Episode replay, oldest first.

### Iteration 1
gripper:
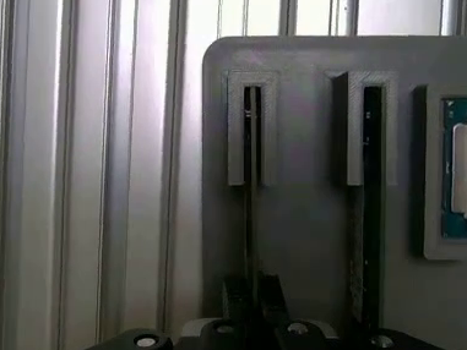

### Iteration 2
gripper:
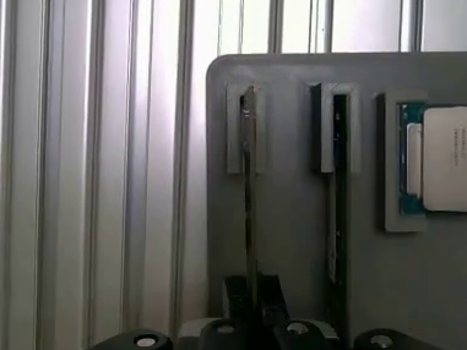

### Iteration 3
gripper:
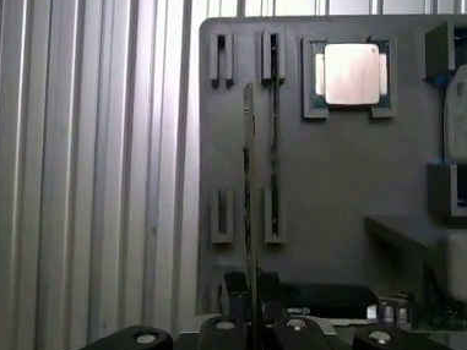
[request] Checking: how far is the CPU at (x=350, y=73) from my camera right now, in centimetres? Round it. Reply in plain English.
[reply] Around 33cm.
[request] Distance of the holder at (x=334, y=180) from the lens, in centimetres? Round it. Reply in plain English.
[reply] Somewhere near 34cm.
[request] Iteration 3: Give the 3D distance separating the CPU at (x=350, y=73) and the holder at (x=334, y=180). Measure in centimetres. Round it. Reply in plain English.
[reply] It's about 7cm.
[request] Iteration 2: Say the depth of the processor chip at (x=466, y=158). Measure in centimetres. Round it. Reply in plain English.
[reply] About 20cm.
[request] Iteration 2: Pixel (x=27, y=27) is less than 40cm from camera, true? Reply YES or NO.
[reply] YES.
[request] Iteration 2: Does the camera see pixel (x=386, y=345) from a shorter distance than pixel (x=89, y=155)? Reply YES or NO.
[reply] YES.
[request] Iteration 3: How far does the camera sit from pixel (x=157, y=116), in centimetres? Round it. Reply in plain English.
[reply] I'd say 35cm.
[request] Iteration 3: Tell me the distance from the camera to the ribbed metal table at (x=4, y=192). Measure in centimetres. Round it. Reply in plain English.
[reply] Approximately 35cm.
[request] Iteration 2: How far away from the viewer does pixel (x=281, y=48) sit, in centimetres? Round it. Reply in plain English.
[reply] It's roughly 21cm from the lens.
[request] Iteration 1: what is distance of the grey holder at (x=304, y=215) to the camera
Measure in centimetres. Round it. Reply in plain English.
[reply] Roughly 17cm.
